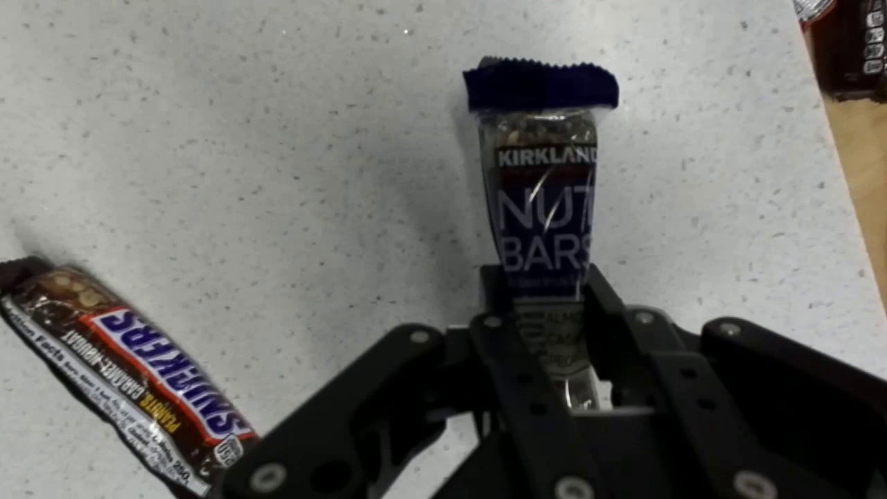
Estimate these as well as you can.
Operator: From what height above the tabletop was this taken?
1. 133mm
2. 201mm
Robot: 2
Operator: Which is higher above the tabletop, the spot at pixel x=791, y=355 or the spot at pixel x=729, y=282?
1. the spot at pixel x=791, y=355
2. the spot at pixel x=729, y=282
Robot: 1
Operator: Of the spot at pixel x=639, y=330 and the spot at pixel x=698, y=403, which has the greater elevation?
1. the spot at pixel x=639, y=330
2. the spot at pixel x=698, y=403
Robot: 2
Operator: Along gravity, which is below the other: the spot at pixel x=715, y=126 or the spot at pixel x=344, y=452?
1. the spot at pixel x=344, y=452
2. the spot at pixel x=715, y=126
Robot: 2
